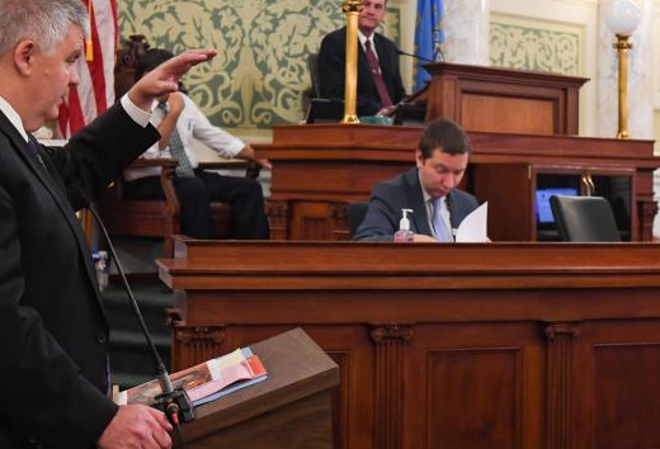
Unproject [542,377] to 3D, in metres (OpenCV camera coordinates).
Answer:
(0.63, 0.45, 3.40)

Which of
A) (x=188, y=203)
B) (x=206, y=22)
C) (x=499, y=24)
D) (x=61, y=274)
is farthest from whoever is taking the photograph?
(x=499, y=24)

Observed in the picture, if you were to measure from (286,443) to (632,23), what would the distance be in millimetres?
5710

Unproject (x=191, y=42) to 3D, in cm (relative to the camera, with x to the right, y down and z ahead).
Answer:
(-91, -120, 757)

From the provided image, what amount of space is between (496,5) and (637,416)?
21.7 ft

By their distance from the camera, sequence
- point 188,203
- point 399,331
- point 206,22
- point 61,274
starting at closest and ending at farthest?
1. point 61,274
2. point 399,331
3. point 188,203
4. point 206,22

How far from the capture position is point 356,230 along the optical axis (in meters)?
4.52

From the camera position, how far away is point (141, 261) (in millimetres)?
6474

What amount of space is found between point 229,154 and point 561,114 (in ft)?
6.27

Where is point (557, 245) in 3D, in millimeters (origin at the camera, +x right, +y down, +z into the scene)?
(683, 63, 3439)

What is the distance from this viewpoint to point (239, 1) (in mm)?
7811

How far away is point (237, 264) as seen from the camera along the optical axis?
3.13 m

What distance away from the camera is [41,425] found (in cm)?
185

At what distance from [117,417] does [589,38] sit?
9169mm

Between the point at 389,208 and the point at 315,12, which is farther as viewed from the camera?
the point at 315,12

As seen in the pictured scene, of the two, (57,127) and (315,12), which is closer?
(57,127)

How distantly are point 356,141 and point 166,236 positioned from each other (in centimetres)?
105

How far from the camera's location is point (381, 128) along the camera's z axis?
5.67 m

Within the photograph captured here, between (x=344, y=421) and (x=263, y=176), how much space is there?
15.1 ft

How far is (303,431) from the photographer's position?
76.5 inches

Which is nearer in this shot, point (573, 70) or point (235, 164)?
point (235, 164)

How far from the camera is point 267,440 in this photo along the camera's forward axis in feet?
6.32

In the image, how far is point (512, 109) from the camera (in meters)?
6.16
